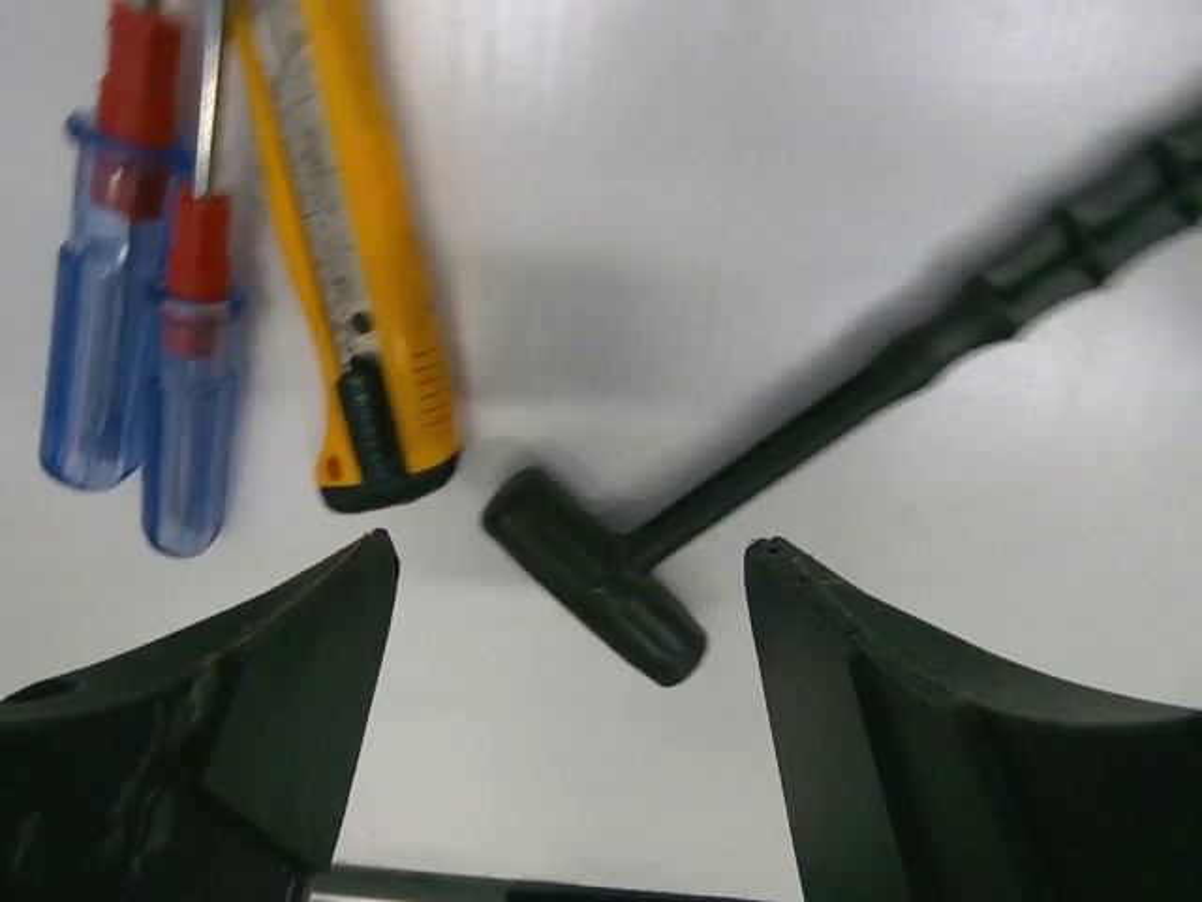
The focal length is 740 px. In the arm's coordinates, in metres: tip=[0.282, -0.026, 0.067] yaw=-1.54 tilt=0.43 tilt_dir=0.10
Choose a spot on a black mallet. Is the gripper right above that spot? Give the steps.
Black mallet: at (846, 395)
Spot straight below the gripper: (589, 444)
Error right in the picture ≈ 0.063 m
Error up in the picture ≈ 0.018 m
Picture right, in the arm's axes = (cos(yaw), sin(yaw)) = (cos(-1.54), sin(-1.54)) = (0.031, -1.000)
Picture up, in the arm's axes = (-sin(yaw), cos(yaw)) = (1.000, 0.031)
Move = error right * picture right + error up * picture up = 0.063 * (0.031, -1.000) + 0.018 * (1.000, 0.031) = (0.020, -0.062) m
Goal = tip + move = (0.282, -0.026) + (0.020, -0.062) = (0.302, -0.088) m
Length of the move = sqrt(0.020^2 + (-0.062)^2) = 0.065 m
Lined up (within 0.02 m)? 0.065 >= 0.02, so no
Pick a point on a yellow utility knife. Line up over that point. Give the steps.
Yellow utility knife: at (357, 282)
Spot straight below the gripper: (589, 444)
Error right in the picture ≈ -0.051 m
Error up in the picture ≈ 0.047 m
Picture right, in the arm's axes = (cos(yaw), sin(yaw)) = (cos(-1.54), sin(-1.54)) = (0.031, -1.000)
Picture up, in the arm's axes = (-sin(yaw), cos(yaw)) = (1.000, 0.031)
Move = error right * picture right + error up * picture up = -0.051 * (0.031, -1.000) + 0.047 * (1.000, 0.031) = (0.045, 0.052) m
Goal = tip + move = (0.282, -0.026) + (0.045, 0.052) = (0.327, 0.026) m
Length of the move = sqrt(0.045^2 + 0.052^2) = 0.069 m
Already lined up (within 0.02 m)? 0.069 >= 0.02, so no
